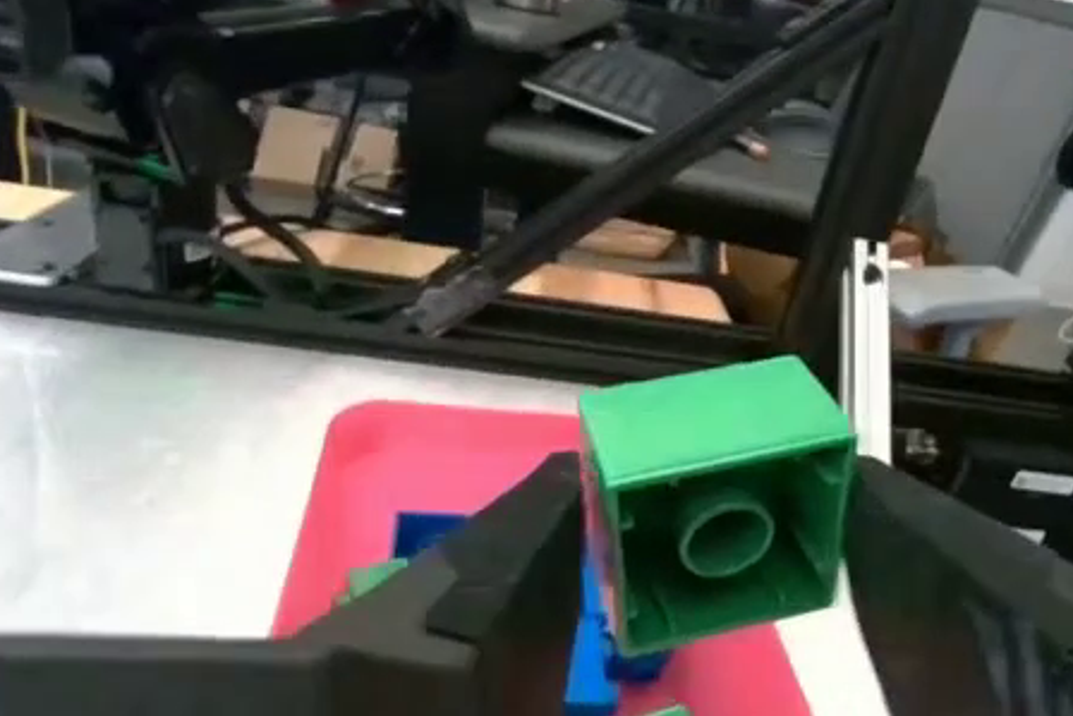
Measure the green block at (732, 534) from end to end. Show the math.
Real size ≈ 3.5 cm
Edges: (703, 371), (748, 623)
Size in pixels = √((748 − 703)² + (623 − 371)²) = 256 px
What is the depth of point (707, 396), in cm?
10.2
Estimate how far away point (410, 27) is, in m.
0.486
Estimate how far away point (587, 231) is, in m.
0.397
